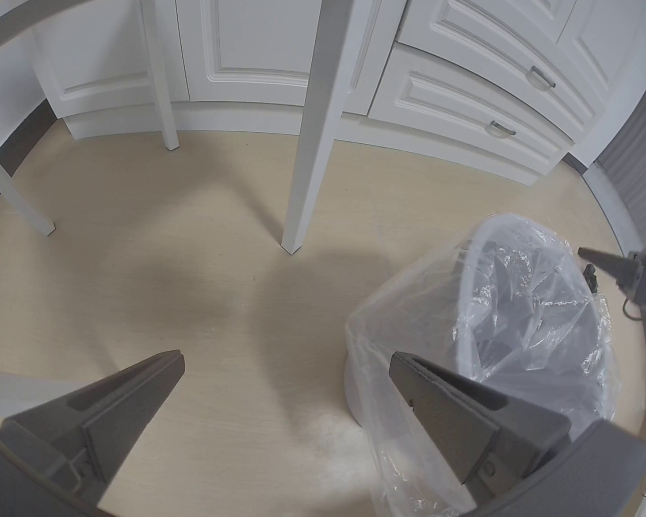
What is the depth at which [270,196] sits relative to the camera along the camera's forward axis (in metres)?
0.414

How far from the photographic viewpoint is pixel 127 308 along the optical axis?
0.260 metres

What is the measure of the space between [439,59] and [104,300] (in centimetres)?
75.4

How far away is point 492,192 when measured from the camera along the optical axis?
626 millimetres

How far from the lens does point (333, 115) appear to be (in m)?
0.168

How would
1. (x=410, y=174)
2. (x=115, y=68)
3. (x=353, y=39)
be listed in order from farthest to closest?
(x=410, y=174), (x=115, y=68), (x=353, y=39)

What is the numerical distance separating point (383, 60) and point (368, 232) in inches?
13.66

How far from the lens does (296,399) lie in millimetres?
277

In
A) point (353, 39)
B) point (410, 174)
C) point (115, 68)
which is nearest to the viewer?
point (353, 39)

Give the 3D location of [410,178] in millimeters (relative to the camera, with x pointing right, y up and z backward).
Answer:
(220, 194, -540)

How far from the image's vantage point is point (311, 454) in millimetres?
248

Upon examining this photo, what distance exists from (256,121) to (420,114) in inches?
15.44

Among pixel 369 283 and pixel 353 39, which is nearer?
pixel 353 39

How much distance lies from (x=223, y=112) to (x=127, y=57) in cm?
24.3

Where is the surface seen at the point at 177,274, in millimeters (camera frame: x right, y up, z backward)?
(-219, -28, -305)

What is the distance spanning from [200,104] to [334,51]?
1.442ft

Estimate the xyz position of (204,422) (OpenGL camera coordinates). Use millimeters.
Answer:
(-142, -213, -231)

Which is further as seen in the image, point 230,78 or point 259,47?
point 230,78

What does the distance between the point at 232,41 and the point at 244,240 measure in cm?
37.3

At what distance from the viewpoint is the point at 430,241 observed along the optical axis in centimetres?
46.0

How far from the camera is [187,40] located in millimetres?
261

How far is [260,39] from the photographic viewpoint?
0.297m
